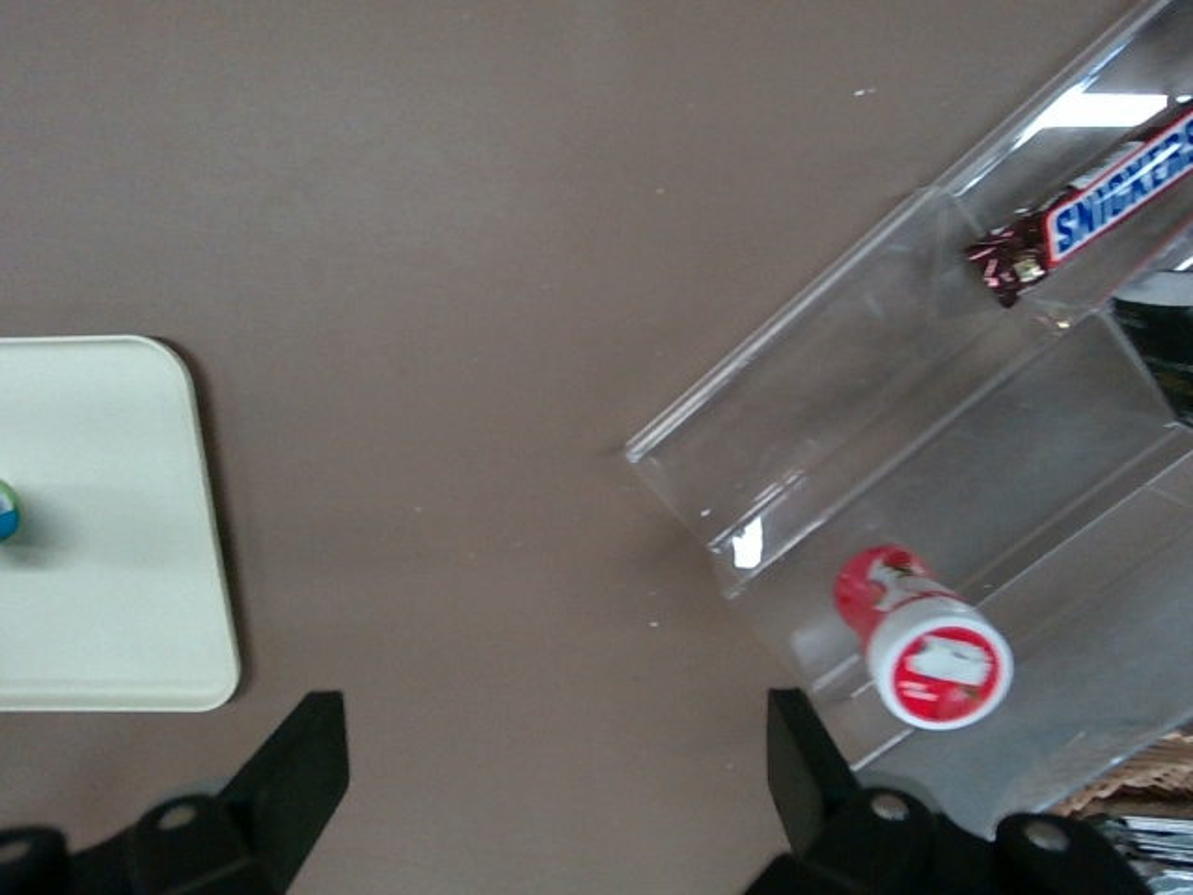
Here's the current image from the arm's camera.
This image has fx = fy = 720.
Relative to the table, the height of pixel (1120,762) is 4 centimetres.
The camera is 44 centimetres above the table.
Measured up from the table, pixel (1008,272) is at 4 centimetres.
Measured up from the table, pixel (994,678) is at 17 centimetres.
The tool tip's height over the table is 31 centimetres.
